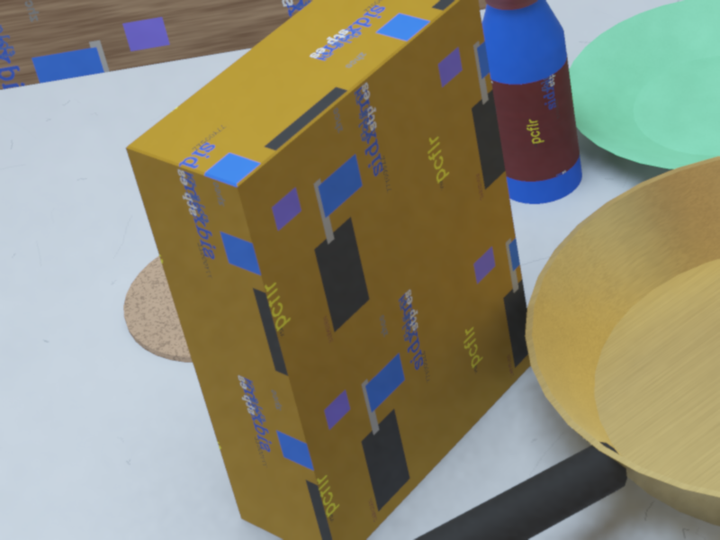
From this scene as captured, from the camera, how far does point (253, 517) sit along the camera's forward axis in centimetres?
82.9

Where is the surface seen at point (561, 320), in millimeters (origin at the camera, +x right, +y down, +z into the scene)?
(93, 24, 861)

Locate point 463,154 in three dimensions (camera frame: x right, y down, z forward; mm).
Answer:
(44, -49, 787)

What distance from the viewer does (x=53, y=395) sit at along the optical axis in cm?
93.1

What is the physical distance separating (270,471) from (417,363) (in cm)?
7.9

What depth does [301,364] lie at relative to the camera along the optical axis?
740mm

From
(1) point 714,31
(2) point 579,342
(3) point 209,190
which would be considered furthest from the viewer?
(1) point 714,31

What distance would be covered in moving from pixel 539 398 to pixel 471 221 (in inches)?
4.19

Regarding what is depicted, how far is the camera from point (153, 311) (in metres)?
0.962

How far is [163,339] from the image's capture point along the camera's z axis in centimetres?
94.3

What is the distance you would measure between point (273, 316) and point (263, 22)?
0.789 m

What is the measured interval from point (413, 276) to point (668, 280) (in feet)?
0.588

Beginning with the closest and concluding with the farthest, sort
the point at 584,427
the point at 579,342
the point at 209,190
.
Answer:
the point at 209,190 → the point at 584,427 → the point at 579,342

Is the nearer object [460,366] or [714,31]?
[460,366]

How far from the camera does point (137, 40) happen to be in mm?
1482

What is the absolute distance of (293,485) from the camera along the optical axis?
0.787m

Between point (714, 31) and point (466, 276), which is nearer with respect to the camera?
point (466, 276)

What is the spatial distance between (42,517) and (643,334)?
29.6cm

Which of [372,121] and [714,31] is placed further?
[714,31]

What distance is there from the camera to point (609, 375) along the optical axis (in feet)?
2.835

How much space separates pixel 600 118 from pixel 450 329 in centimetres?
23.8

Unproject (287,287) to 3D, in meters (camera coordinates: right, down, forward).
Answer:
(-0.028, 0.007, 0.719)

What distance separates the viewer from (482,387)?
855 mm
